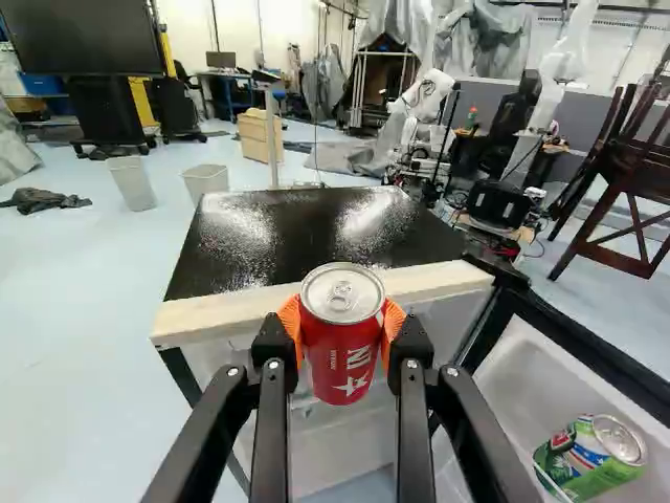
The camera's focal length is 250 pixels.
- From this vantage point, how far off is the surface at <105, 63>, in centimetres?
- 266.2 centimetres
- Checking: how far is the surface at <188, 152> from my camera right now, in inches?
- 148.4 inches
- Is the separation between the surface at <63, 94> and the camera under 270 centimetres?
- no
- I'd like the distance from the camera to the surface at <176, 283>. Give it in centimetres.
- 31.8 centimetres
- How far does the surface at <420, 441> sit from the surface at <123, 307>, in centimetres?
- 167.4 centimetres
